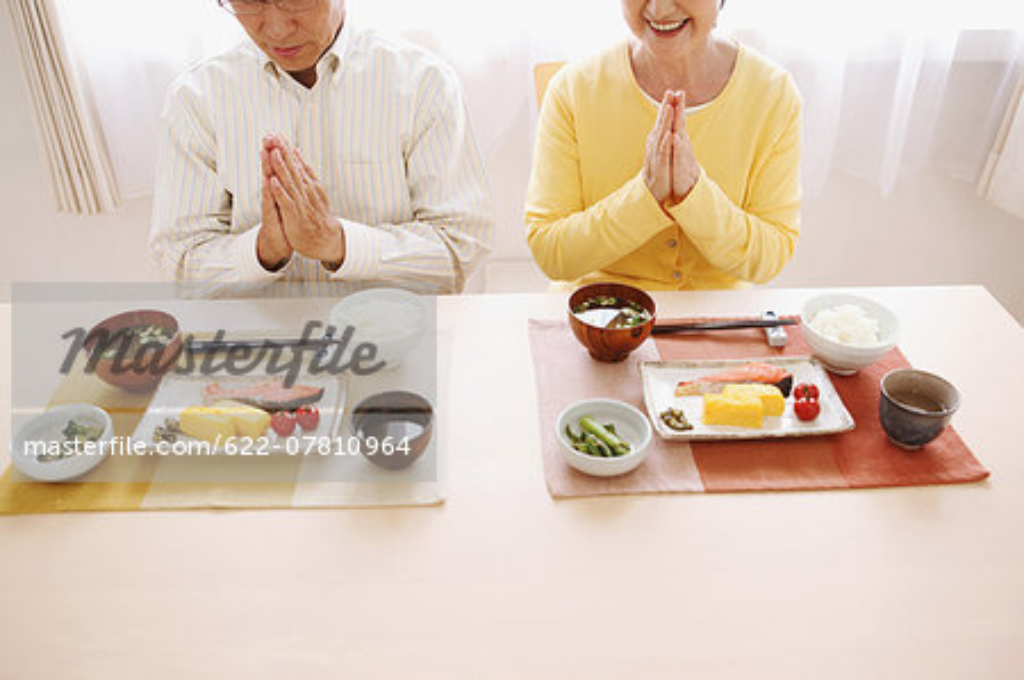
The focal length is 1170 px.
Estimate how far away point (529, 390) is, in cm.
125.5
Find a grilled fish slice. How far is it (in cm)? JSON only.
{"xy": [265, 394], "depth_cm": 121.5}
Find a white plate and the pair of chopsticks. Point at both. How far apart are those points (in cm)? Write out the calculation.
White plate: at (192, 396), depth ≈ 123.1 cm
Pair of chopsticks: at (262, 344), depth ≈ 130.4 cm
Gap across the image ≈ 8.1 cm
Depth gap = 130.4 − 123.1 = 7.3 cm
Straight-line distance = √(gap across the image² + depth gap²) = √(8.1² + 7.3²) = 10.9 cm
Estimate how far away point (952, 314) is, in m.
1.371
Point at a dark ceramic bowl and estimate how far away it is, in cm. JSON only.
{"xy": [130, 355], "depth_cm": 124.9}
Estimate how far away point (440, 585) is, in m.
1.046
